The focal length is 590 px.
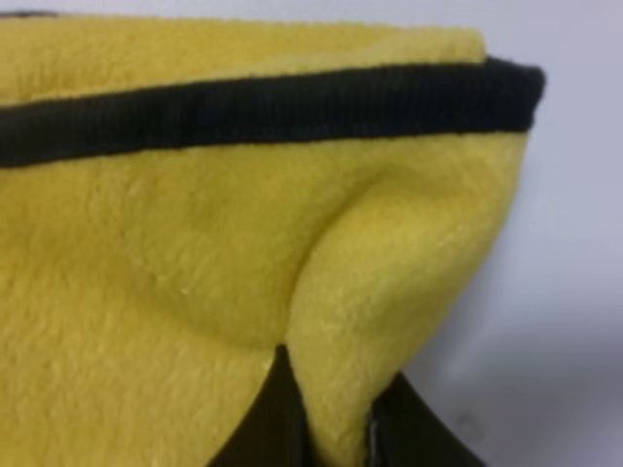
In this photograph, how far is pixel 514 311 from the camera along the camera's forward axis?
148 mm

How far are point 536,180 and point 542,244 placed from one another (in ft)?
0.052

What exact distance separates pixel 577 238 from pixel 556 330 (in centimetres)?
2.4

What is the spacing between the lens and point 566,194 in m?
0.142

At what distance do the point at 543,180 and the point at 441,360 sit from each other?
5.0 centimetres

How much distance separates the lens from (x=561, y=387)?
0.154 m

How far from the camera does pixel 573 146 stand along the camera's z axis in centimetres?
14.0

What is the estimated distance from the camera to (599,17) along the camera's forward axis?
133mm

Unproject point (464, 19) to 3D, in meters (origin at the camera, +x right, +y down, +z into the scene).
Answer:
(0.033, -0.047, 0.130)

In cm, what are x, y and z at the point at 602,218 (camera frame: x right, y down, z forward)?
(6.9, -0.4, 14.4)

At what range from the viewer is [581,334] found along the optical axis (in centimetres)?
15.1

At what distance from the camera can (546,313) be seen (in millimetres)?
149

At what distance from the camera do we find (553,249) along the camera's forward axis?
0.475ft

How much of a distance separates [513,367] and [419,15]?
8.8 cm

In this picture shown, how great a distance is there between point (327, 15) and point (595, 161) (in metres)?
0.071

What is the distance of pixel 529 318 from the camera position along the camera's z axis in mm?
149

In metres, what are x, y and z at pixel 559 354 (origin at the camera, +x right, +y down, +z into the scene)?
(0.062, 0.031, 0.151)

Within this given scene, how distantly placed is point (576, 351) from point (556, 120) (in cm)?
5.9
